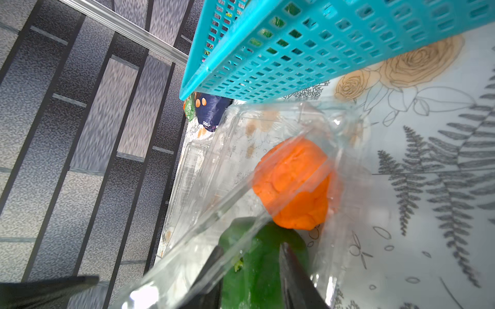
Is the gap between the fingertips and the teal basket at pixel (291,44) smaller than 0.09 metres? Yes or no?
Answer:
No
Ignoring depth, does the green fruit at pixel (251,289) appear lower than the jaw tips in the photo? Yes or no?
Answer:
Yes
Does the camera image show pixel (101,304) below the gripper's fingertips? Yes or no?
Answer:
Yes
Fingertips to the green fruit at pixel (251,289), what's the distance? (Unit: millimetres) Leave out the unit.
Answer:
20
